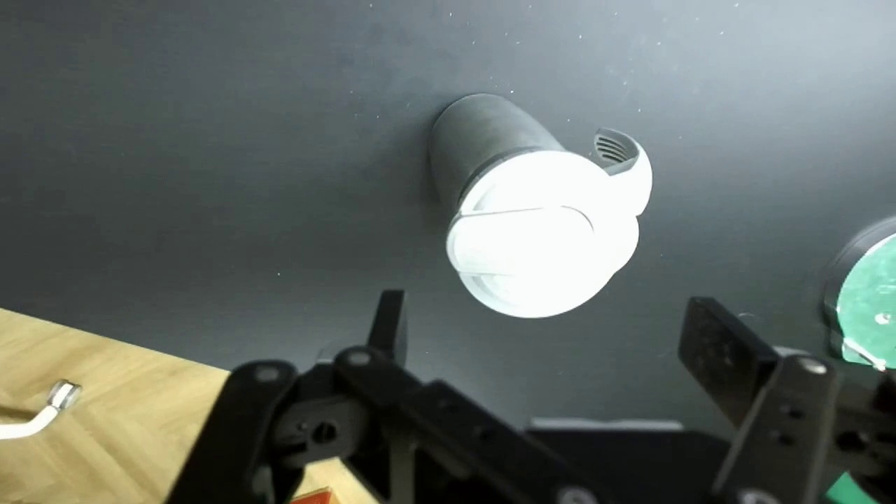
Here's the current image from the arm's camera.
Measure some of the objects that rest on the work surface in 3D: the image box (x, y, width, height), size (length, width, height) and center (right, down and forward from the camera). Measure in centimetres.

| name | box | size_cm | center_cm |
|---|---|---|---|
| gray travel mug | [429, 94, 223, 224] | [10.9, 8.6, 24.4] | [4.6, -5.4, 35.7] |

